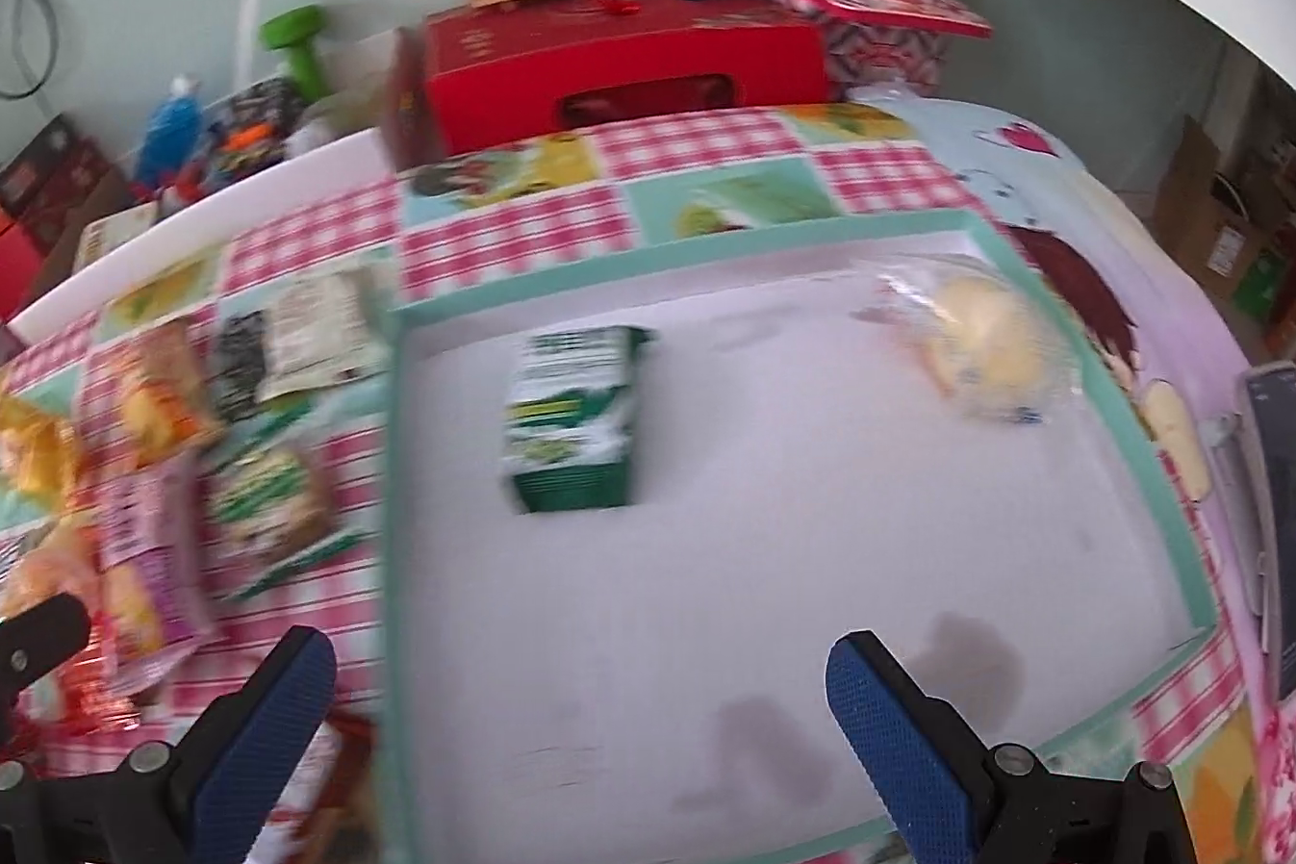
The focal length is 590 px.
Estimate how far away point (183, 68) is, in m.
0.46
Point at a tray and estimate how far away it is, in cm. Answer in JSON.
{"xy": [611, 720], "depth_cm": 17.4}
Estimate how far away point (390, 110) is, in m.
0.38
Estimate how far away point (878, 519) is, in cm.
19.2
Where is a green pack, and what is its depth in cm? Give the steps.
Location: (573, 381)
Edges: (560, 509), (584, 330)
Span in pixels = sqrt((584 - 560)**2 + (509 - 330)**2) = 181 px
Actual span ~ 6.9 cm
Distance from the camera = focal length * actual span / span in pixels = 590 * 6.9 / 181 = 22.5 cm
